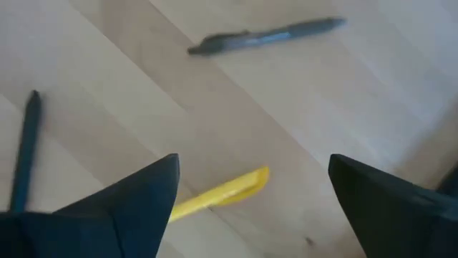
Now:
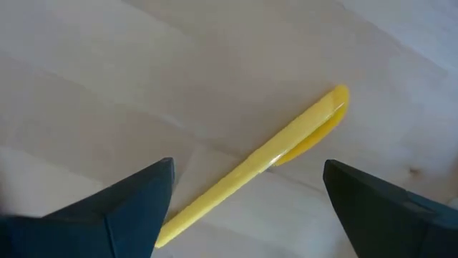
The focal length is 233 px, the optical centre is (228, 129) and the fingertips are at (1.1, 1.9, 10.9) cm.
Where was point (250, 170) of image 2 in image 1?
[198, 204]
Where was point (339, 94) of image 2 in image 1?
[262, 173]
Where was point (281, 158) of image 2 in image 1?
[219, 202]
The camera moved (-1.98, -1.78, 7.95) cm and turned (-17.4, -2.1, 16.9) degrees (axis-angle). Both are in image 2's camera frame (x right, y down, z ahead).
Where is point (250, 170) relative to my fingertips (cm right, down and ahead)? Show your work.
Same point in image 1: (198, 204)
Lens distortion: small
Corrected for the turn = (198, 204) rotated by (17.4, 2.1, -16.9) degrees = (220, 136)
Shift in y = 136 - 170 = -34 px
Pixels from centre = 136 - 129 = 7 px
Depth = (focal length * move down - pixels from centre * move ahead) / shift = (233 * (-1.78) - 7 * 7.95) / (-34) = (-414.74 - 55.65) / (-34) = -470.39 / (-34) = 13.8 cm
Right of the camera = (x - centre x) * depth / focal length = (250 - 228) * 13.8 / 233 = 1.3 cm
Down from the camera = (y - centre y) * depth / focal length = (170 - 129) * 13.8 / 233 = 2.4 cm
Offset = (right, down, depth) - fingertips = (1.3, 2.4, 13.8) - (1.1, 1.9, 10.9) = (0.2, 0.5, 2.9) cm
Would closing now pinch that exact spot? no
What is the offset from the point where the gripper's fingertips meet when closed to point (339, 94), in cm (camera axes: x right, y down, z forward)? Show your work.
Same point in image 1: (262, 173)
Lens distortion: small
Corrected for the turn = (262, 173) rotated by (17.4, 2.1, -16.9) degrees = (271, 90)
Shift in x = 271 - 339 = -68 px
Pixels from centre = 271 - 228 = 43 px
Depth = (focal length * move right - pixels from centre * move ahead) / shift = (233 * (-1.98) - 43 * 7.95) / (-68) = (-461.34 - 341.85) / (-68) = -803.19 / (-68) = 11.8 cm
Right of the camera = (x - centre x) * depth / focal length = (339 - 228) * 11.8 / 233 = 5.6 cm
Down from the camera = (y - centre y) * depth / focal length = (94 - 129) * 11.8 / 233 = -1.8 cm
Offset = (right, down, depth) - fingertips = (5.6, -1.8, 11.8) - (1.1, 1.9, 10.9) = (4.5, -3.7, 0.9) cm
Would closing now pinch that exact spot? no
